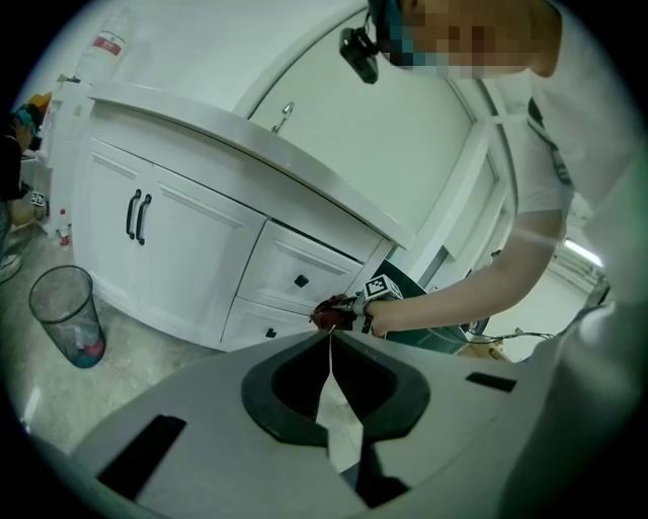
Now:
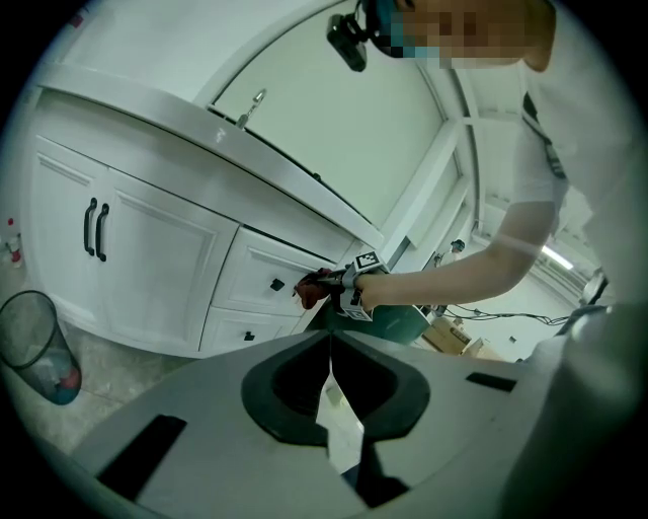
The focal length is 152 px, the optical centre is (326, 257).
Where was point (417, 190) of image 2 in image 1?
[453, 195]
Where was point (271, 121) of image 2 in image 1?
[302, 132]
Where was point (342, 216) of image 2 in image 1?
[368, 211]
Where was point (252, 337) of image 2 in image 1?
[274, 334]
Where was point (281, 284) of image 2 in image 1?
[306, 281]
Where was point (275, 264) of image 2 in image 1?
[301, 259]
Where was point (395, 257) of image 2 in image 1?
[431, 271]
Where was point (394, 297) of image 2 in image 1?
moved
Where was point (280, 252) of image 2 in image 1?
[306, 248]
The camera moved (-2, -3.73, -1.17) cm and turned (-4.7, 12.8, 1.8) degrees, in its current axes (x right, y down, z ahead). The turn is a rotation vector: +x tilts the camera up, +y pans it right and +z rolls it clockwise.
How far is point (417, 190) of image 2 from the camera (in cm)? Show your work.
Match in image 1: (453, 195)
Lens distortion: too large to triangulate
Estimated depth ≈ 127.3 cm
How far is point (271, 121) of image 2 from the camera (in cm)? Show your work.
Match in image 1: (302, 132)
Lens distortion: too large to triangulate
Estimated depth ≈ 60.8 cm
